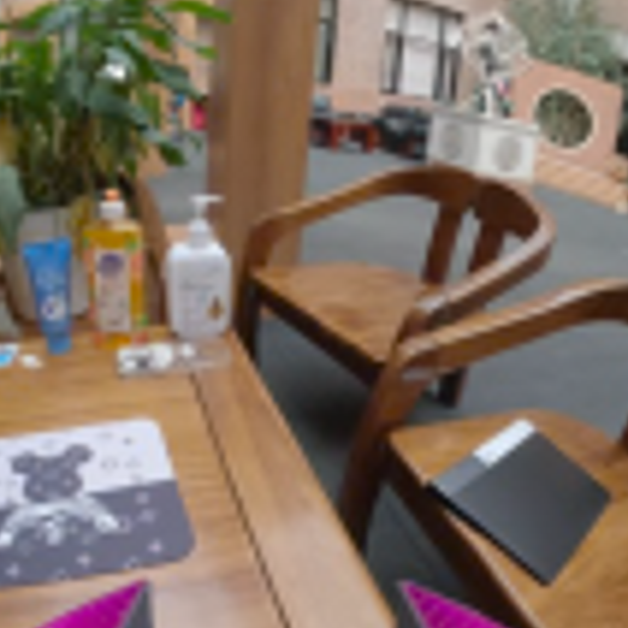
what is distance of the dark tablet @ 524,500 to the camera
70.9 cm
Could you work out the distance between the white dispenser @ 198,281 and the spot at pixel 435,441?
46.0 cm
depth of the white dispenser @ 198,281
69.8 cm
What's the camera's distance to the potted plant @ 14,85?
87.9 cm
